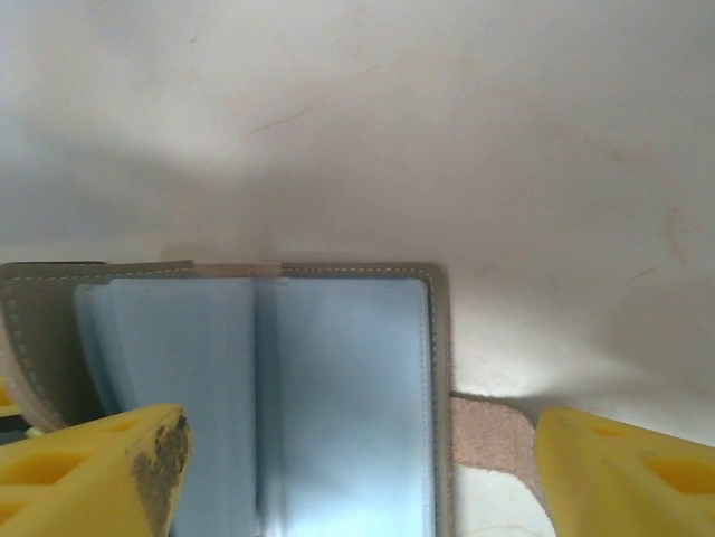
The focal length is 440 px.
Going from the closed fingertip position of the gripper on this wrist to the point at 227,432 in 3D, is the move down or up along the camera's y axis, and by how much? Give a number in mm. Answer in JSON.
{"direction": "down", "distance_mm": 23}

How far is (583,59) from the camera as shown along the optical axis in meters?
0.106

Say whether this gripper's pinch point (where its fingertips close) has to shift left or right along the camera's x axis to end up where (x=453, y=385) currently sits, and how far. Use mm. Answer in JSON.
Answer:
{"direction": "right", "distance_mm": 28}

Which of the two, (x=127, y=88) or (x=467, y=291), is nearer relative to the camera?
(x=467, y=291)

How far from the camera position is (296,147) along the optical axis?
14.9cm

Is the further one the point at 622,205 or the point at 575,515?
the point at 622,205

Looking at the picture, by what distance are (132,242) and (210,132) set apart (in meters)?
0.070

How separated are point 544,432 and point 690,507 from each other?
0.112 feet

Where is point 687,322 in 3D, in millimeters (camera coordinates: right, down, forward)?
(79, 13, 103)

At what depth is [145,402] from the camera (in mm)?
119

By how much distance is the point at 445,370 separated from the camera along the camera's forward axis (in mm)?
132

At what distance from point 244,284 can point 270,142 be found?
0.051 metres

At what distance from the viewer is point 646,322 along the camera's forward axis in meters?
0.107

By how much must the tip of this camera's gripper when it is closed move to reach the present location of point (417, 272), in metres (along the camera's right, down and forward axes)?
(0.017, -0.032, 0.040)

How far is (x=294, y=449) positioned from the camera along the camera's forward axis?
0.515ft

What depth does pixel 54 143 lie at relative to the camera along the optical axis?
0.220 m

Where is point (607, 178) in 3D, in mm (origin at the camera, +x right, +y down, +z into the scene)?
(62, -22, 107)

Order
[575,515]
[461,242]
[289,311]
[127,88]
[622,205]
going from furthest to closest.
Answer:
[127,88] > [289,311] > [461,242] > [622,205] > [575,515]

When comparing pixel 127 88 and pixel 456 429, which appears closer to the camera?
pixel 456 429

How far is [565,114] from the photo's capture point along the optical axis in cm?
10.9

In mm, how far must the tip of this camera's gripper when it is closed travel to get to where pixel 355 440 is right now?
57

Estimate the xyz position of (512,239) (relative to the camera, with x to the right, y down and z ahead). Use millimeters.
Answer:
(43, -8, 120)

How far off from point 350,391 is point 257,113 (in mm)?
101

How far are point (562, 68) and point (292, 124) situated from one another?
84 millimetres

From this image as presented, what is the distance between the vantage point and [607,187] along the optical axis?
0.107m

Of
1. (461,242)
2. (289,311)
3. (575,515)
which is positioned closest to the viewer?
(575,515)

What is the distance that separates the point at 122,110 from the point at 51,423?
0.141m
